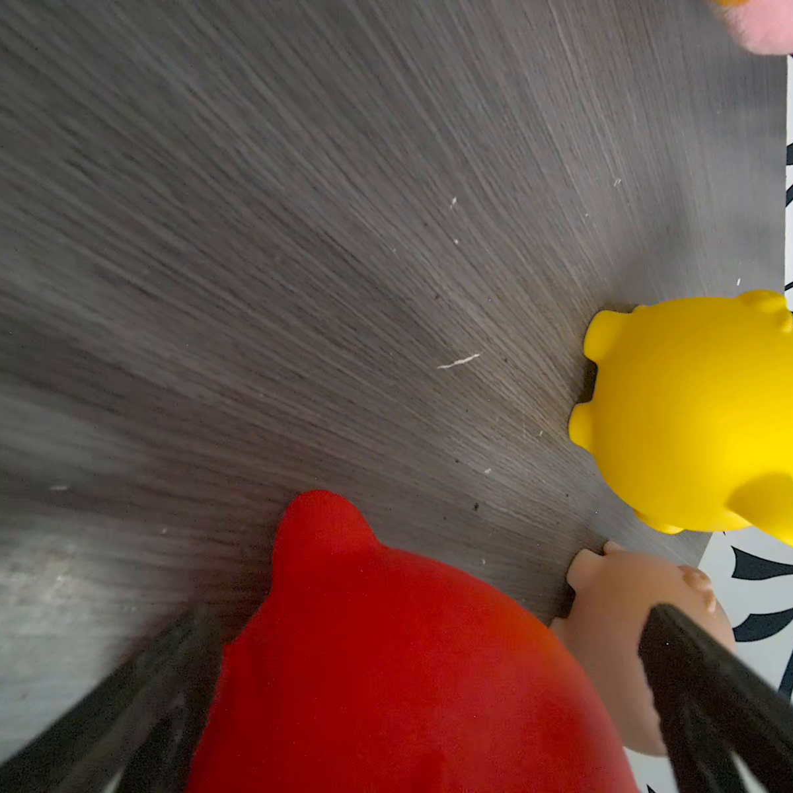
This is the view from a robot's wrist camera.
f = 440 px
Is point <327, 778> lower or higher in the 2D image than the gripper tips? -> lower
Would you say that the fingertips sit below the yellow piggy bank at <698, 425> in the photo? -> yep
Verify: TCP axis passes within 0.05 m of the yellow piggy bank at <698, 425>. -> nope
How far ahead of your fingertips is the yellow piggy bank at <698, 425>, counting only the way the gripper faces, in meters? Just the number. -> 0.103
